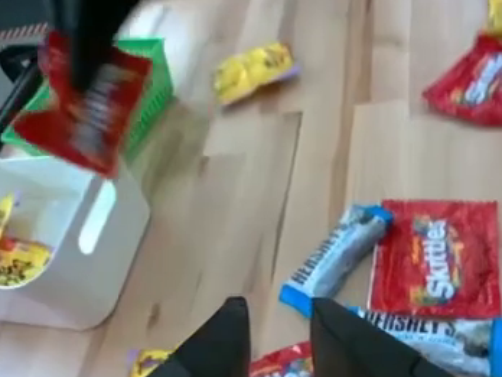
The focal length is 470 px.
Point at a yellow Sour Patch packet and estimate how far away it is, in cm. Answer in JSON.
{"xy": [260, 67], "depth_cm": 44.1}
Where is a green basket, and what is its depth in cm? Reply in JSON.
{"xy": [162, 91], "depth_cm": 46.8}
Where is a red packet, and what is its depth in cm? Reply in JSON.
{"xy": [437, 253], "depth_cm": 28.4}
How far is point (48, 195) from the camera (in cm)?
43.6
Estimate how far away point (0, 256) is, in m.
0.388
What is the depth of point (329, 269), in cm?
29.3
